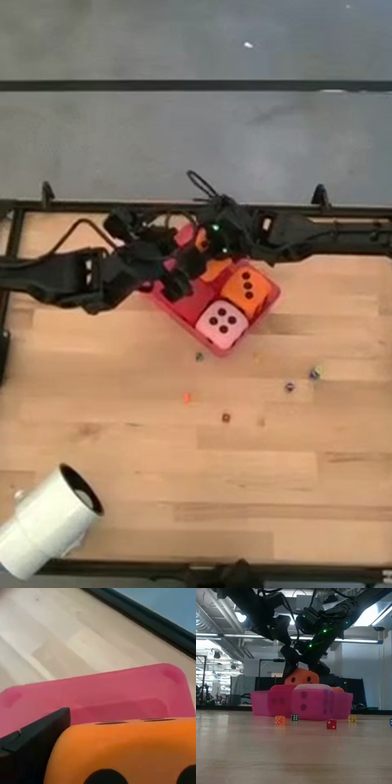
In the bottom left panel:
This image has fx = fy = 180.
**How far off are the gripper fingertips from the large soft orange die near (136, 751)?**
About 4.7 centimetres

